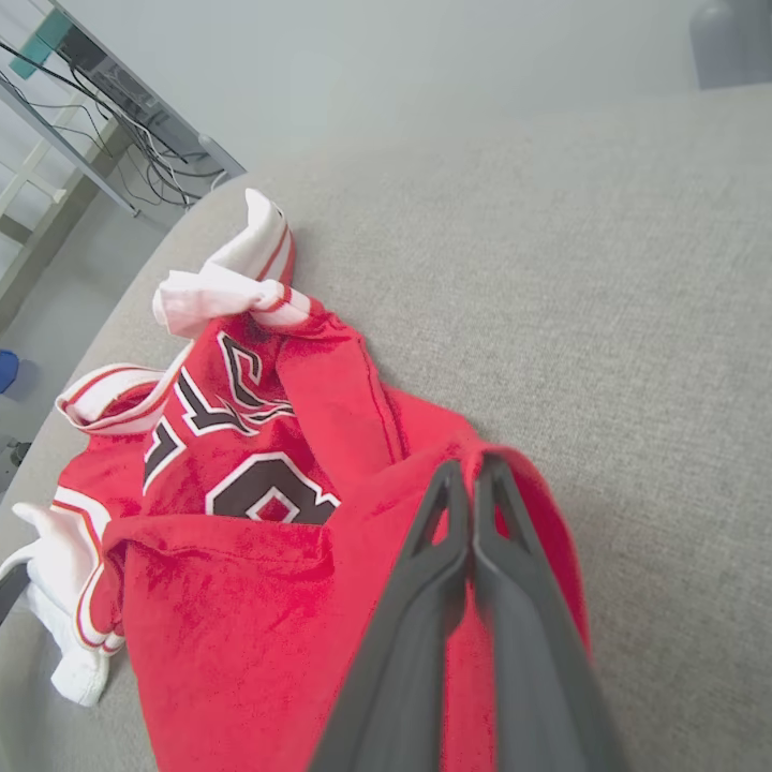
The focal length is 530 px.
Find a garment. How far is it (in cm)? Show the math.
Position in the image: (223, 521)
Opposite edges: (141, 694), (431, 405)
Size in the image = √((431 - 141)² + (694 - 405)²) = 409 px
Physical size ≈ 14.7 cm
Distance = focal length · physical size / size in the image = 530 · 14.7 / 409 = 19.0 cm
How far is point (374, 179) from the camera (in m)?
0.345
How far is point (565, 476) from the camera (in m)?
0.172
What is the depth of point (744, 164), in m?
0.201
